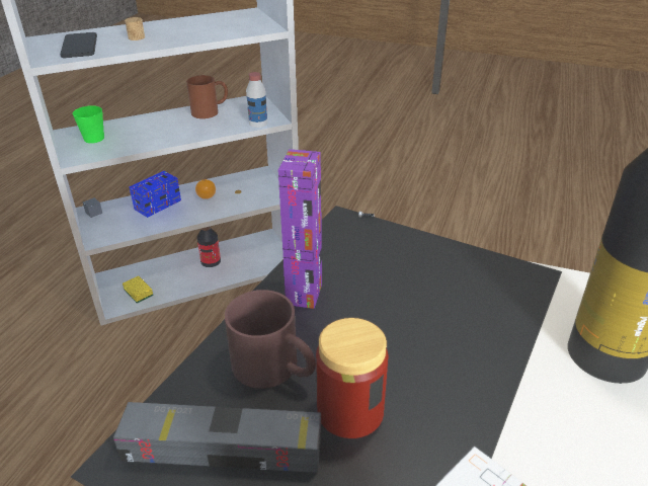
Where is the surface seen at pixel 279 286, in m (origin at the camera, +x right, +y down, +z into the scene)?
(-0.059, 0.057, 0.816)

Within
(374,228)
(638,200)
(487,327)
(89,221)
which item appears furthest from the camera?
(89,221)

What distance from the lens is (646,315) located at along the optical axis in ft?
2.03

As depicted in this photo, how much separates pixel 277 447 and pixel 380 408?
110mm

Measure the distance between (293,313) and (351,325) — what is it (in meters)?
0.09

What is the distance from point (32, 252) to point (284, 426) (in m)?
1.75

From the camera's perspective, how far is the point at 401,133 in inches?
108.44

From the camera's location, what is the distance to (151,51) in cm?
141.0

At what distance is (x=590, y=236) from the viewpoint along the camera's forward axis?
2109 millimetres

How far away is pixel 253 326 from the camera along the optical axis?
71.7 centimetres

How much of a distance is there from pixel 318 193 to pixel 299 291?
0.13m

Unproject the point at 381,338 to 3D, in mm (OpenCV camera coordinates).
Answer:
(54, 91, 584)

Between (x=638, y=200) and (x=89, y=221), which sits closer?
(x=638, y=200)

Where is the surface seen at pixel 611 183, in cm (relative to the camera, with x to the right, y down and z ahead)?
(111.8, -23.1, 238.9)

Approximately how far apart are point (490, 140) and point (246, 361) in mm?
2269

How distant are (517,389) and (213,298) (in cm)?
131.2

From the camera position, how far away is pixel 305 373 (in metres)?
0.65

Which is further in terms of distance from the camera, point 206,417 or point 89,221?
point 89,221

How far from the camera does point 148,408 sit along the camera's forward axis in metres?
0.61

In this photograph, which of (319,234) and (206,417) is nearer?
(206,417)

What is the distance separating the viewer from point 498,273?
32.83 inches

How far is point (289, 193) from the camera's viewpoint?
0.68 meters

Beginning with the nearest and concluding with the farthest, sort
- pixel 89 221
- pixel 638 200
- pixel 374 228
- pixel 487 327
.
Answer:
1. pixel 638 200
2. pixel 487 327
3. pixel 374 228
4. pixel 89 221
